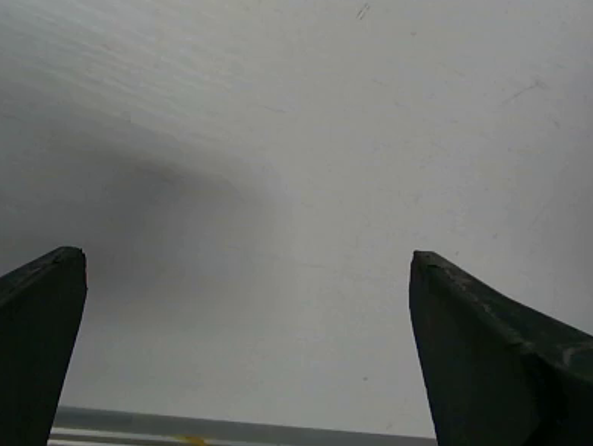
In this image, the depth of point x=560, y=439 is roughly 8 cm.
As the crow flies, point x=40, y=15 to point x=560, y=439 is 19 cm.
Point x=110, y=358 sits deeper in the scene than point x=40, y=15, by 7 cm.
